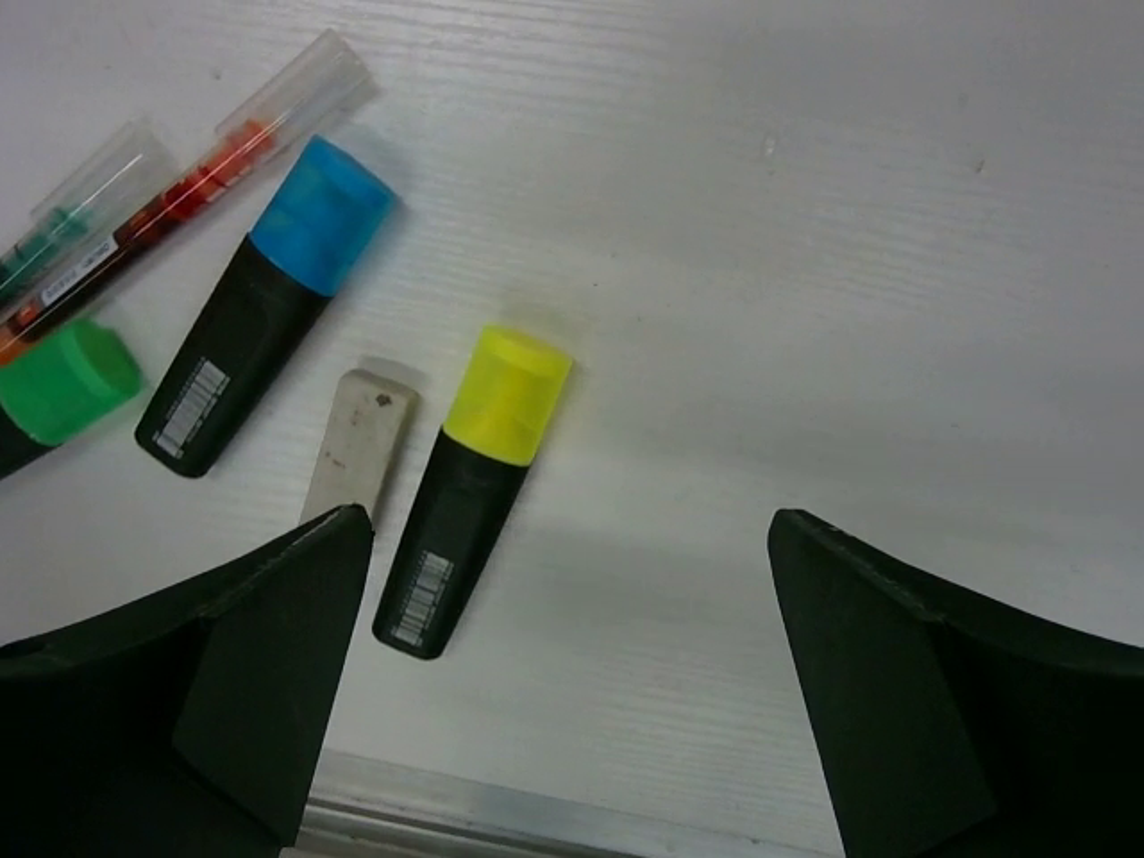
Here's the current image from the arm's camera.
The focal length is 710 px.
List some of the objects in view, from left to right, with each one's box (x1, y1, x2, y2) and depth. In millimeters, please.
green highlighter: [0, 318, 143, 479], 196 mm
green pen: [0, 122, 177, 318], 192 mm
red pen: [0, 30, 372, 366], 183 mm
blue highlighter: [136, 136, 395, 477], 181 mm
white eraser: [302, 370, 418, 529], 196 mm
yellow highlighter: [372, 325, 572, 660], 191 mm

